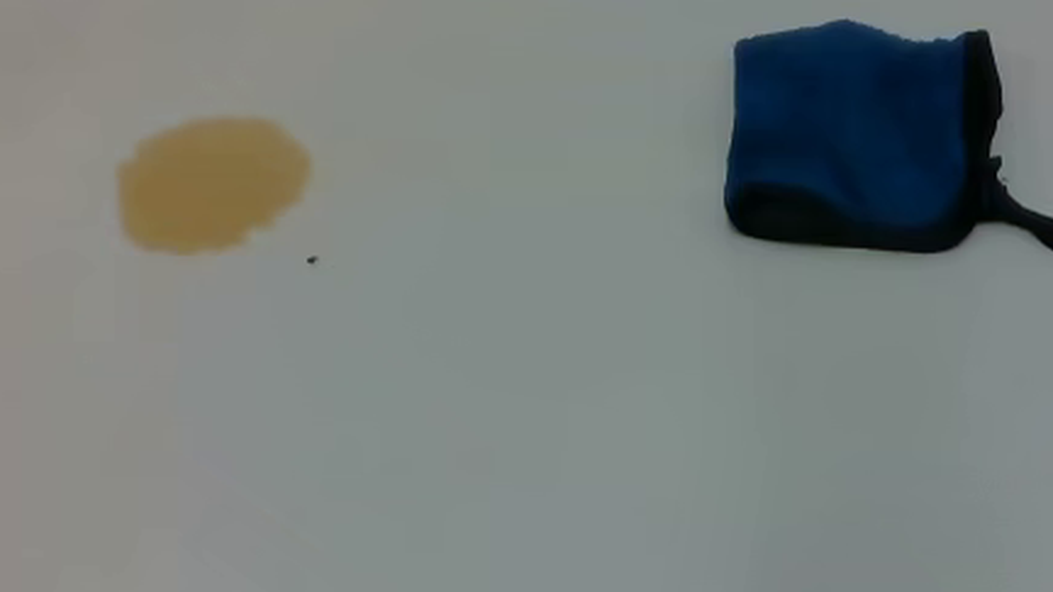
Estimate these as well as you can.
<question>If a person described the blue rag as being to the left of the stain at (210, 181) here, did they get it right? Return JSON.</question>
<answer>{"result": "no"}</answer>
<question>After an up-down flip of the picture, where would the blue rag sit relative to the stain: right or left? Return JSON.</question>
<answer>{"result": "right"}</answer>
